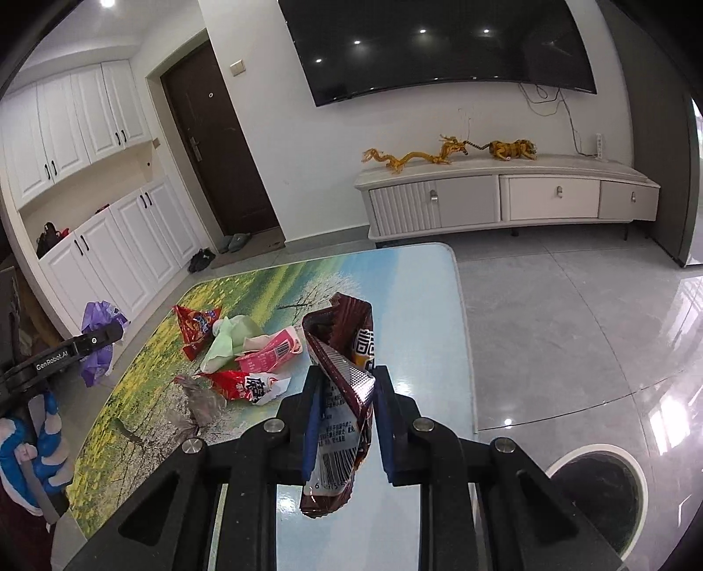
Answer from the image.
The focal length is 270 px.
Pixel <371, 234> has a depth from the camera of 121.1 centimeters.
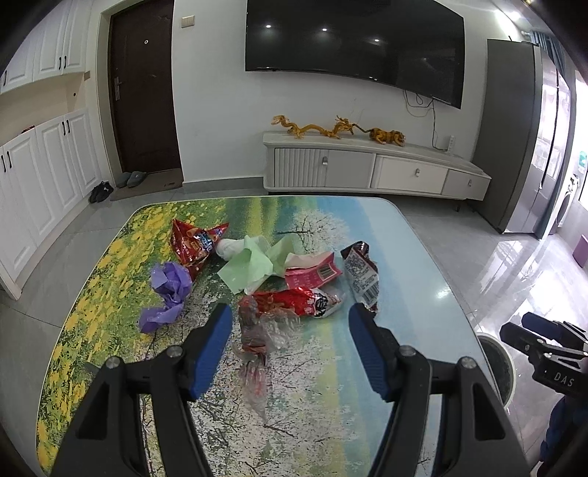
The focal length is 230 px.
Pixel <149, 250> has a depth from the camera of 32.1 centimeters.
